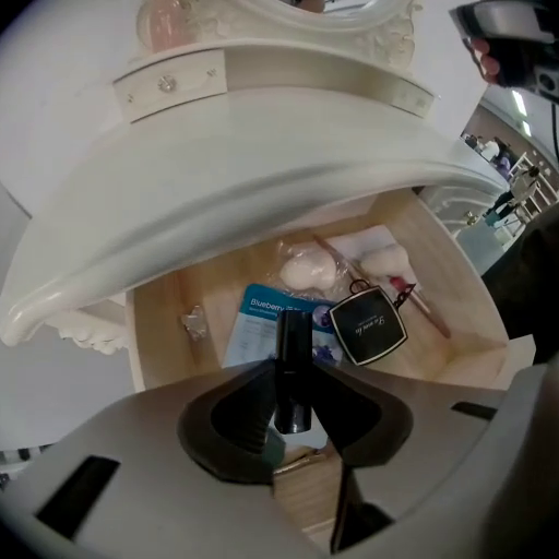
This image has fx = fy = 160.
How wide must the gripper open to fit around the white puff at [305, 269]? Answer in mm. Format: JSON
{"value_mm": 36}
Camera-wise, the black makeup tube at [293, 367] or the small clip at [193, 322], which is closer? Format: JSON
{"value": "black makeup tube"}
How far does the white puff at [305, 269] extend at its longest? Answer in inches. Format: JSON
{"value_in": 2.2}
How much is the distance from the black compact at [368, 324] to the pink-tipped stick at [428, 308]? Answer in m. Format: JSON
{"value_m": 0.103}
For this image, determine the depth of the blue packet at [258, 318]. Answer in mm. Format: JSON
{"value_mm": 165}
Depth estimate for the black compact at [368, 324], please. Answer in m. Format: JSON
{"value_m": 0.140}
